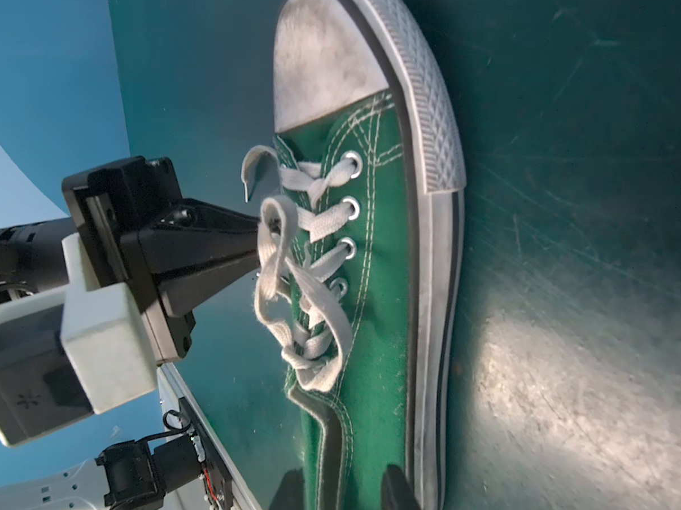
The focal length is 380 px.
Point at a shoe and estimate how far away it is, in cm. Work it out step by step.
Position in the image: (359, 236)
Opposite edges: (257, 282), (459, 263)
Size in the image = √((459 − 257)² + (282 − 263)²) = 203 px
Physical size ≈ 7.9 cm
Distance = focal length × physical size / size in the image = 380 × 7.9 / 203 = 14.8 cm
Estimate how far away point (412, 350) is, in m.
0.155
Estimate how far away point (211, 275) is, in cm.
19.2
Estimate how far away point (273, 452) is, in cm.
36.7
